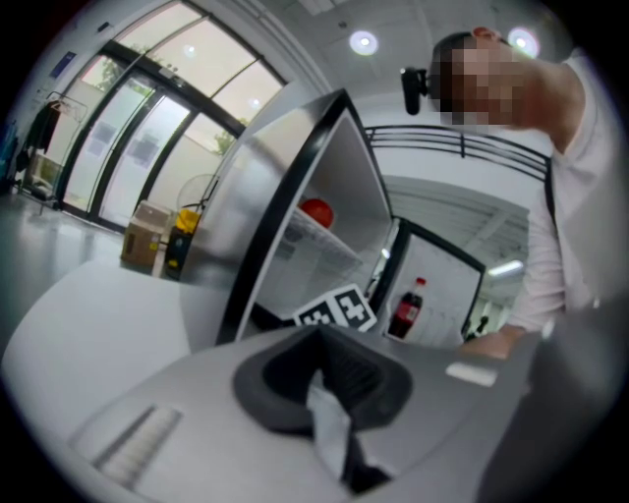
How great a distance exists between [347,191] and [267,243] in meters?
0.30

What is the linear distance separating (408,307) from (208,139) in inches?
134.54

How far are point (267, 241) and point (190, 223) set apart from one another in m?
2.37

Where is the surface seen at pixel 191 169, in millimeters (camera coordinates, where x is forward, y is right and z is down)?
(1890, -2120, -1391)

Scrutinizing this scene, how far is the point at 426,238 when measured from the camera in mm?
411

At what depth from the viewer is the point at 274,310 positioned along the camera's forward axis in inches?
16.88

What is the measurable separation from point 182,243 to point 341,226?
2.32 m

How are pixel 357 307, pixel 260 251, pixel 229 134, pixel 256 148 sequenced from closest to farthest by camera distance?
pixel 260 251
pixel 357 307
pixel 256 148
pixel 229 134

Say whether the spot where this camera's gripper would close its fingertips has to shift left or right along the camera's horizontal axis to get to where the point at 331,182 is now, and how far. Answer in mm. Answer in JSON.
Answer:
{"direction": "right", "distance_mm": 33}

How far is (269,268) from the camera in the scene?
400 mm

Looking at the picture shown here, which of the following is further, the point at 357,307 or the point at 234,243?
the point at 357,307

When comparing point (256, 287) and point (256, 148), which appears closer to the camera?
point (256, 287)

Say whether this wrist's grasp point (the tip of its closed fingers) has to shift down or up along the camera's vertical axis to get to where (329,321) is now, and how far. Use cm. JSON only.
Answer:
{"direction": "down", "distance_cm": 3.2}

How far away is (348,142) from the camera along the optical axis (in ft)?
0.71

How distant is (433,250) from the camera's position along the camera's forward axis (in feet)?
1.33

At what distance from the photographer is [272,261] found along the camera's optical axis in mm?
403

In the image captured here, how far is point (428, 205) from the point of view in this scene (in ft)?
7.05

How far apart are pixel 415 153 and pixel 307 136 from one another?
7.783 ft

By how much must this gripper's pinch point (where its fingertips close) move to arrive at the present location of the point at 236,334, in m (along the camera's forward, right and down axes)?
(0.030, -0.096, 0.040)

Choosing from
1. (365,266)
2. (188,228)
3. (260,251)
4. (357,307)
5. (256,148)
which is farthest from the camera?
(188,228)

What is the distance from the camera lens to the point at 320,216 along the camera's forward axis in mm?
310

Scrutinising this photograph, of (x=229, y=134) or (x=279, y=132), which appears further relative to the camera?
(x=229, y=134)

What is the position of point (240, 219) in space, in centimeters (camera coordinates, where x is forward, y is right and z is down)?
(16.3, -9.0, -3.7)

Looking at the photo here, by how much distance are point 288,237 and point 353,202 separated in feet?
0.71

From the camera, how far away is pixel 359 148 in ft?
0.72

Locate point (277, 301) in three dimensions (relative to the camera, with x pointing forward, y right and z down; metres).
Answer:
(0.452, -0.122, 0.161)

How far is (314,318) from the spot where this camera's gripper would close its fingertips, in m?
0.08
